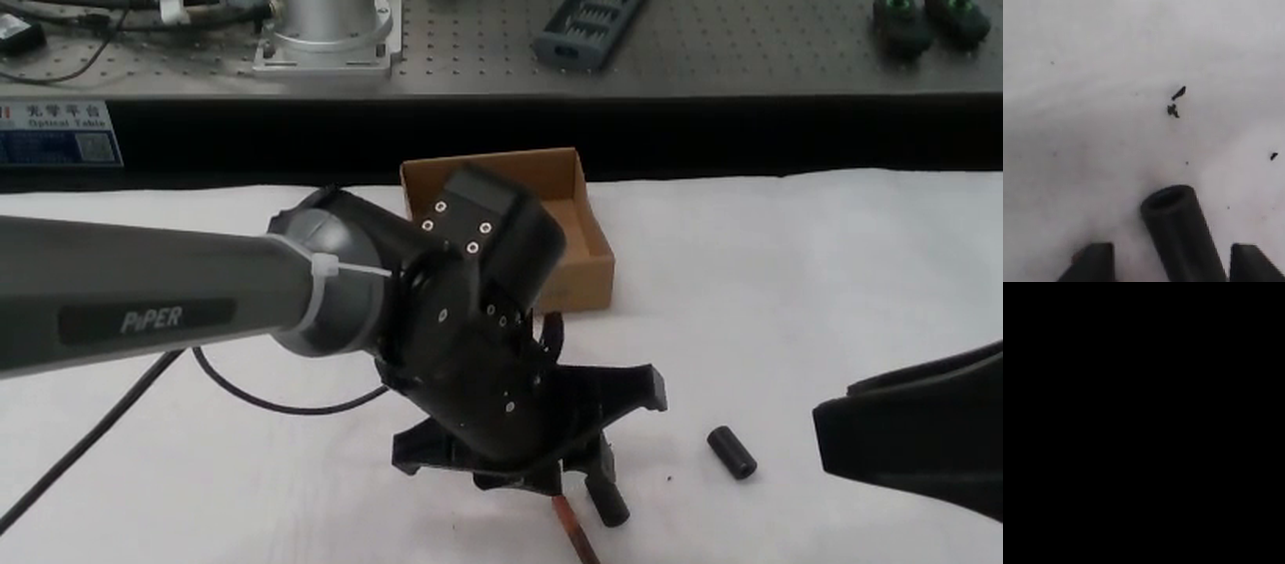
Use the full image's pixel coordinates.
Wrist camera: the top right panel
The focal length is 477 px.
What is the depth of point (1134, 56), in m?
0.141
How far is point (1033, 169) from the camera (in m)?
0.130
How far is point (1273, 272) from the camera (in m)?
0.100
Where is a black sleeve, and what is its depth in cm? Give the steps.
Location: (1184, 243)
Edges: (1158, 255), (1211, 235)
Apparent size = sqrt((1211 - 1158)^2 + (255 - 235)^2) = 57 px
Actual size: about 1.7 cm
Depth = focal length * actual size / apparent size = 477 * 1.7 / 57 = 14.2 cm
